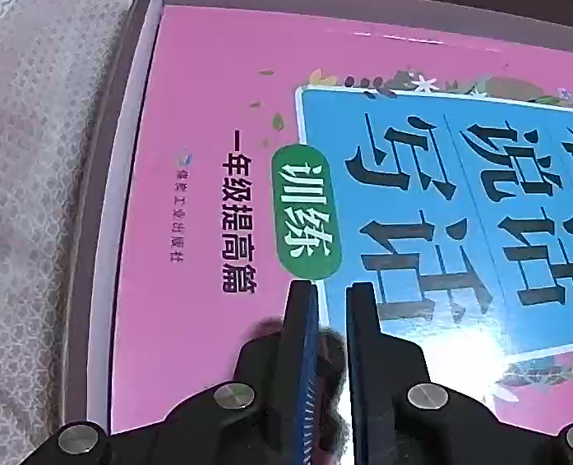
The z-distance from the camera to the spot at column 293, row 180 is 0.166 m.
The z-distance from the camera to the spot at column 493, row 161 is 0.182 m.
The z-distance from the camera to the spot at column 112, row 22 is 0.188 m.
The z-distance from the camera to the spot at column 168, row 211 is 0.152 m.
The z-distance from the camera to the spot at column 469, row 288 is 0.151 m.
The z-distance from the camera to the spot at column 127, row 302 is 0.133 m.
